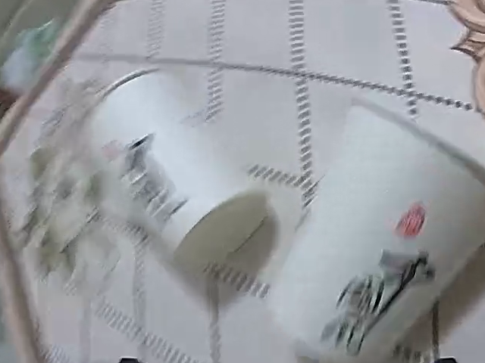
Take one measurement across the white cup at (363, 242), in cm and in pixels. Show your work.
True size: about 6.0 cm
Edges: (308, 211), (445, 288)
Size in pixels = sqrt((445 - 308)^2 + (288 - 211)^2) = 157 px
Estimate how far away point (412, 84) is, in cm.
22.1
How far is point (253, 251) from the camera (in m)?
0.253
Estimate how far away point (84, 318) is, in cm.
31.5
